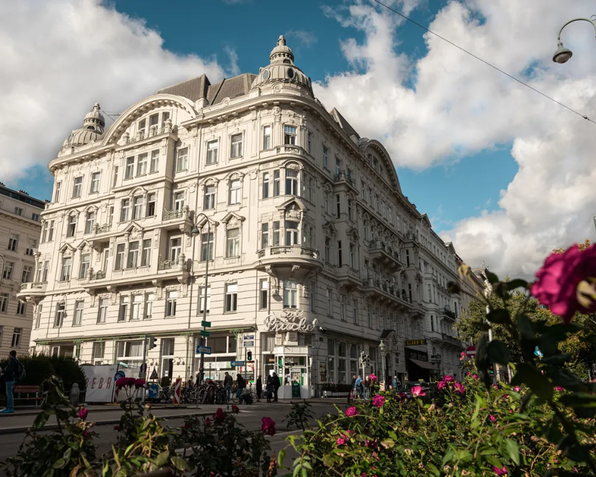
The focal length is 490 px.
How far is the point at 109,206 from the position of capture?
39812mm

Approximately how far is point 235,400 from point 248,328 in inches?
189

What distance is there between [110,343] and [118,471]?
120 feet

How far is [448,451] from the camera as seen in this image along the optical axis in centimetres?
246

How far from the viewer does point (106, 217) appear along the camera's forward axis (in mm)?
39656

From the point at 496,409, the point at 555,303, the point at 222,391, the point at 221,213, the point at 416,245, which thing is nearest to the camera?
the point at 555,303

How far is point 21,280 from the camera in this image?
54500 millimetres

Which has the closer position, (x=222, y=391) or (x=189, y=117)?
(x=222, y=391)

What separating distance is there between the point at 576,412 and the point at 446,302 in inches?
2691

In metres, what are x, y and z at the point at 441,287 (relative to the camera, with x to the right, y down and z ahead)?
(18.62, 6.39, 63.31)

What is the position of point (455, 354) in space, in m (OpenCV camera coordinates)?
(21.73, 16.04, 67.44)

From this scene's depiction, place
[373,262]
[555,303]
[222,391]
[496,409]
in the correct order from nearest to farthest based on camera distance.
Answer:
1. [555,303]
2. [496,409]
3. [222,391]
4. [373,262]

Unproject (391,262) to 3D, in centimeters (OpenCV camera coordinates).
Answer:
(839, 217, 4384)

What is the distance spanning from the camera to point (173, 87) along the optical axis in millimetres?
44094

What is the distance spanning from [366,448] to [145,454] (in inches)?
53.2

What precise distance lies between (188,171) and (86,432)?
114ft

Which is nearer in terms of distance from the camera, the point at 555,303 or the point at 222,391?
the point at 555,303

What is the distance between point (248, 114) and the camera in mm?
35219

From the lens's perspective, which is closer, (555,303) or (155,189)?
(555,303)

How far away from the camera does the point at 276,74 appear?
116ft

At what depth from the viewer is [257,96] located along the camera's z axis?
34500 millimetres

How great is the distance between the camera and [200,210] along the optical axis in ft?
116

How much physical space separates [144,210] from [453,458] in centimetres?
3699
